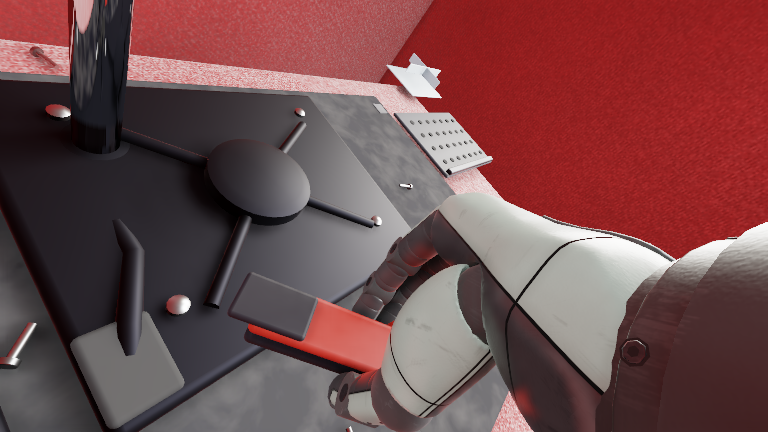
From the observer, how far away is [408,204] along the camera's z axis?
700 mm

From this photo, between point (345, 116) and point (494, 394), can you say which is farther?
point (345, 116)

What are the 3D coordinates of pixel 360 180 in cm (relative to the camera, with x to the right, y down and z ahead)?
(-4.4, -6.7, 61.4)

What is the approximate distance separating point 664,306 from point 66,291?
39.1 cm

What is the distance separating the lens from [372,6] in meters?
1.88

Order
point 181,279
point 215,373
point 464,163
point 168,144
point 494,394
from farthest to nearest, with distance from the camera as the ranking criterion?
point 464,163
point 494,394
point 168,144
point 181,279
point 215,373

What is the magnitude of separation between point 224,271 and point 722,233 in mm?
2248

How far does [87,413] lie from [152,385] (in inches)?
1.89

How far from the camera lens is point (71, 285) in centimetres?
28.3

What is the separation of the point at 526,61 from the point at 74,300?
2227mm

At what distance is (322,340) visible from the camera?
0.508ft

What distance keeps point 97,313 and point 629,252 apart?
1.228 feet

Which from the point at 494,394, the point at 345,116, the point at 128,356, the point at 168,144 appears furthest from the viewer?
the point at 345,116

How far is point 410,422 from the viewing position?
10.0 centimetres

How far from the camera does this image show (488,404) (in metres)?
0.50

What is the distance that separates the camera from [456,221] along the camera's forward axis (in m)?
0.11

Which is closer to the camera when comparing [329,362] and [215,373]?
[329,362]

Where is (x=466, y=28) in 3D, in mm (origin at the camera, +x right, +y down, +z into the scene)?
(527, -1197, 2089)

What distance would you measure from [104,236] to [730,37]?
7.507ft

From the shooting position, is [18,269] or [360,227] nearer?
[18,269]

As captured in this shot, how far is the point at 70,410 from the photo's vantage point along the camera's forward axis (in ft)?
0.84

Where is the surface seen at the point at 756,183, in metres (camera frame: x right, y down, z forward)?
(1.727, -0.151, 1.516)

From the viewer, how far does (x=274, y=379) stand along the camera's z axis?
1.151 ft
